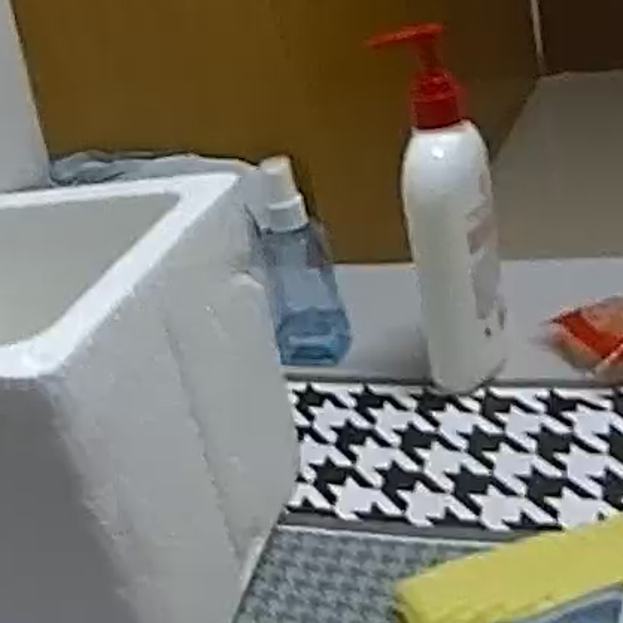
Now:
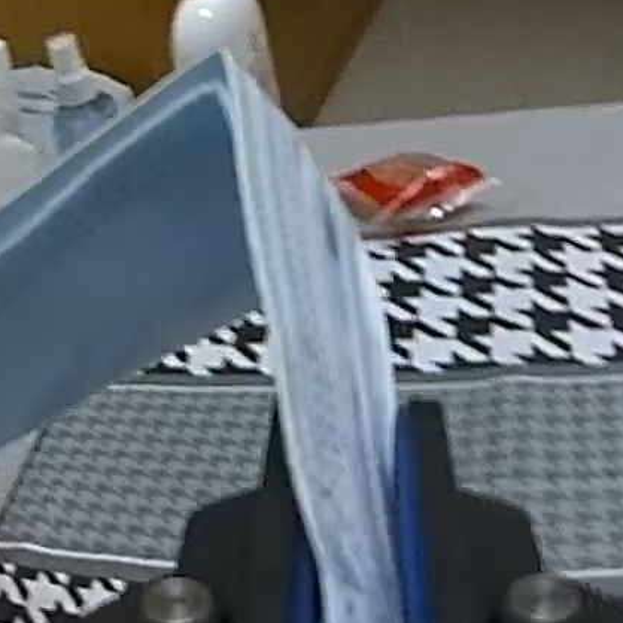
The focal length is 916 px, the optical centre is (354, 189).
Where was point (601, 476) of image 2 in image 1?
out of view
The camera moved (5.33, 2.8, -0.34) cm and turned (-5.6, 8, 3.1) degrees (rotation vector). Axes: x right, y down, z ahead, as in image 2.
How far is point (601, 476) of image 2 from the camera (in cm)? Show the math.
In image 1: out of view, so can't triangulate
Depth ≈ 32.0 cm
